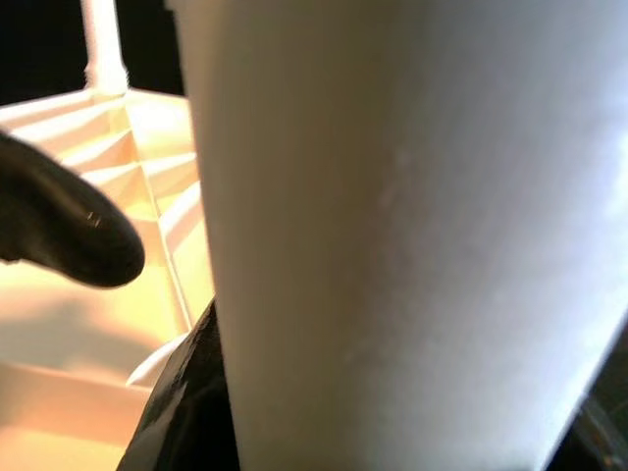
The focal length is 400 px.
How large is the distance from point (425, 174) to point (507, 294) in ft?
0.068

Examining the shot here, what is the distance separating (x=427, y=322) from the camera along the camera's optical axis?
5.4 centimetres

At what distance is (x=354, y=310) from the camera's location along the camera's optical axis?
5.5cm

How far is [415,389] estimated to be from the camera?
0.193ft

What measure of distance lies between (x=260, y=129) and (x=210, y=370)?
40 mm

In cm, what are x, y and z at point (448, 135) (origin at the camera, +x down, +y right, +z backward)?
(-1.1, 1.5, -4.5)

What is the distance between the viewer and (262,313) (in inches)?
2.39

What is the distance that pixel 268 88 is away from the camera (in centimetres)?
4.9

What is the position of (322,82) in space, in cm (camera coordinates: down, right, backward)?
(-1.8, 0.1, -4.7)

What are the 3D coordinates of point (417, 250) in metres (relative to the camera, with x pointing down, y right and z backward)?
(0.002, 0.013, -0.051)

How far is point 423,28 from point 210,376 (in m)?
0.059

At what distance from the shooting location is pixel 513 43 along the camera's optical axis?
4.2cm

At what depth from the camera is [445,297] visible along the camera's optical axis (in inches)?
2.08

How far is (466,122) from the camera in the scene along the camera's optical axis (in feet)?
0.147

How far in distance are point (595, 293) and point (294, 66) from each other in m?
0.051

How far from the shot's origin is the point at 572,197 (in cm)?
4.8
